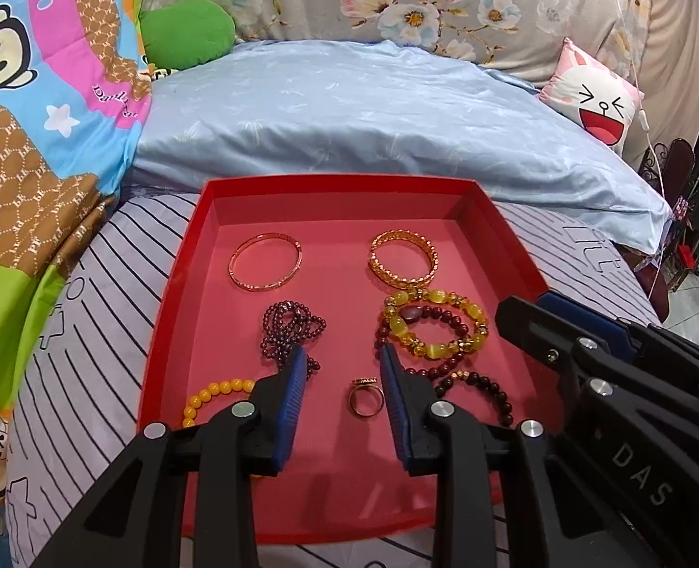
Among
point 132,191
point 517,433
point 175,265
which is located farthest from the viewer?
point 132,191

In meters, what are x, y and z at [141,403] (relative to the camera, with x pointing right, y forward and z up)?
(-0.094, 0.106, -0.056)

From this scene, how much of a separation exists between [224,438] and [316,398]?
107 mm

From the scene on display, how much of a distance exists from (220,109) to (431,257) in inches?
14.16

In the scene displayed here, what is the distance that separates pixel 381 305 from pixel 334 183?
0.351 feet

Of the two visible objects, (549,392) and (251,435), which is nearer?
(251,435)

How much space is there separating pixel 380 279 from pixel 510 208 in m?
0.203

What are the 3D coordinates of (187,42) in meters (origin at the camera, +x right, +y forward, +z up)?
(-0.463, 0.563, 0.690)

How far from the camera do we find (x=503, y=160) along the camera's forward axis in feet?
1.188

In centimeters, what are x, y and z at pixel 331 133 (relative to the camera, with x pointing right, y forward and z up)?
(-2.1, 33.1, 18.1)

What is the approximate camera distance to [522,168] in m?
0.370

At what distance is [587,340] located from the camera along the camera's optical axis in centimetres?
7.5

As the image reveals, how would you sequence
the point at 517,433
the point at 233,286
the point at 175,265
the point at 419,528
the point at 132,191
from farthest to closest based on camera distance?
1. the point at 132,191
2. the point at 233,286
3. the point at 175,265
4. the point at 419,528
5. the point at 517,433

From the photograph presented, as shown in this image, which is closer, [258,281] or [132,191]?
[258,281]

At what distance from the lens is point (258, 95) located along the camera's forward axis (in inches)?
15.72

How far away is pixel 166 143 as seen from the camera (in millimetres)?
306

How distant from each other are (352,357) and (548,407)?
0.141 metres

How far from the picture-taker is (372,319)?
205mm

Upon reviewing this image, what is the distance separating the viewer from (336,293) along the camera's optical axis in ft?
0.710

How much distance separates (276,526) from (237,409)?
0.328 ft

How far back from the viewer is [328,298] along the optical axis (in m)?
0.213

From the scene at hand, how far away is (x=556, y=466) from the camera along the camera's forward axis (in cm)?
4.8

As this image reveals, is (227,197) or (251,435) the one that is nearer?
(251,435)
